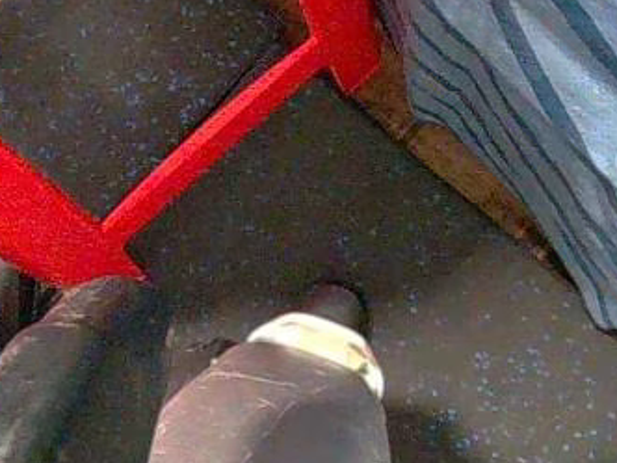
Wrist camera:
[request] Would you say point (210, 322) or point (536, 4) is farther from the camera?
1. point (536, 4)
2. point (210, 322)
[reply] 2
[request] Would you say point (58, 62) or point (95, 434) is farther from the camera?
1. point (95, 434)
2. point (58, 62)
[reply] 2
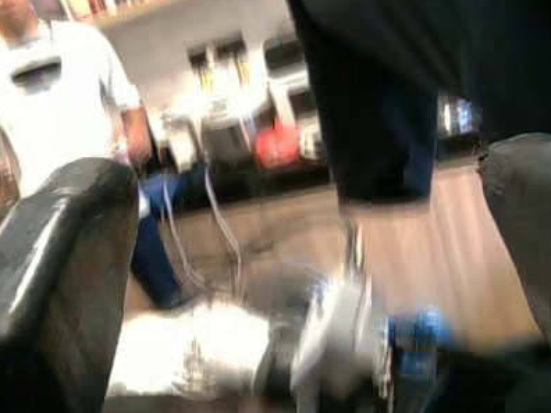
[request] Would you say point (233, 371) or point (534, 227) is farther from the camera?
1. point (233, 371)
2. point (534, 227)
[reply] 1
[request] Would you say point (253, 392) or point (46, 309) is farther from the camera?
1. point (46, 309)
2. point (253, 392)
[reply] 2
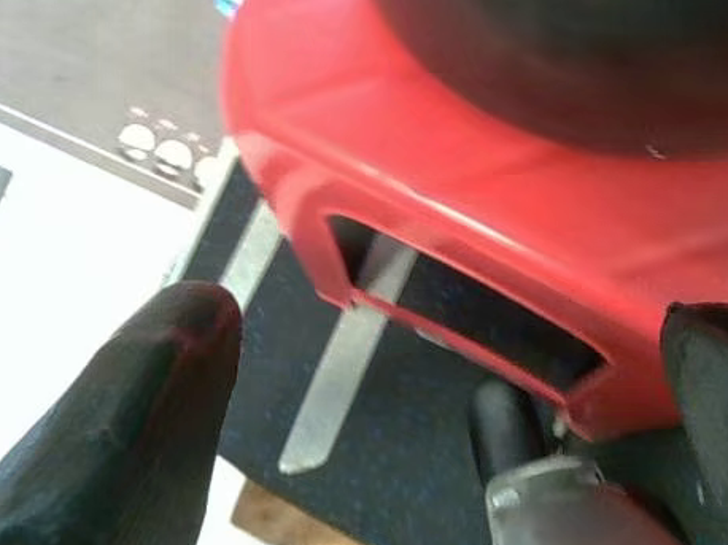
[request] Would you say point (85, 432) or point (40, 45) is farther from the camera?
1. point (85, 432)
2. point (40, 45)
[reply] 2
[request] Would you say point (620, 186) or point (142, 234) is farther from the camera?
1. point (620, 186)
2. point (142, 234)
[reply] 2
